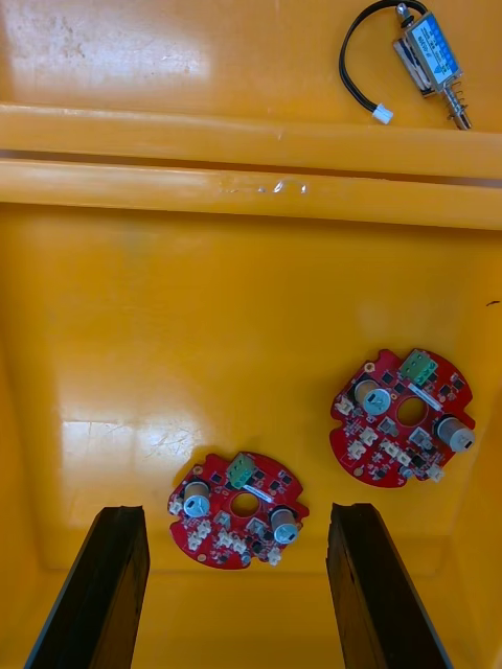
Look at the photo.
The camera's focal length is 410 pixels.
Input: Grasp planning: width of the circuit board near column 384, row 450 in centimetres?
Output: 8.4 cm
